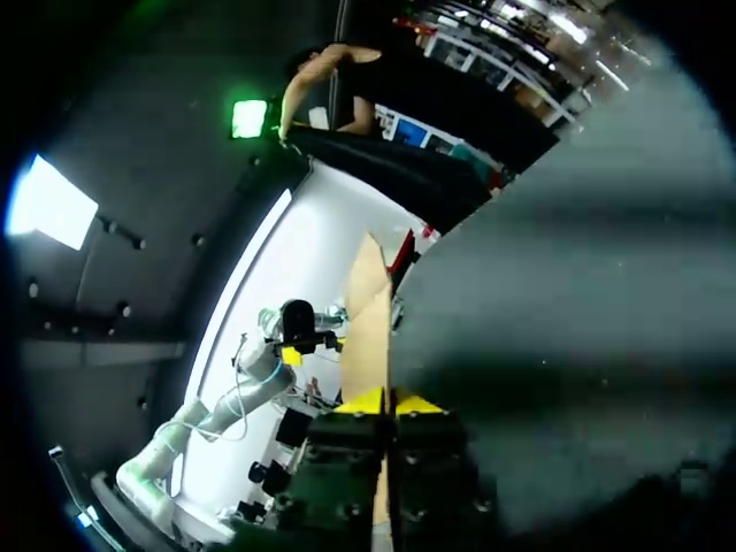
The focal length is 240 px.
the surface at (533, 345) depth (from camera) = 0.5 feet
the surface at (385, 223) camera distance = 11.5 feet
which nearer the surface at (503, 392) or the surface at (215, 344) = the surface at (503, 392)
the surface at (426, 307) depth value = 1.6 feet
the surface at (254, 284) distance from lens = 9.9 feet
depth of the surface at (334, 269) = 10.6 feet
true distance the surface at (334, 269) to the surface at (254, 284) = 3.8 feet
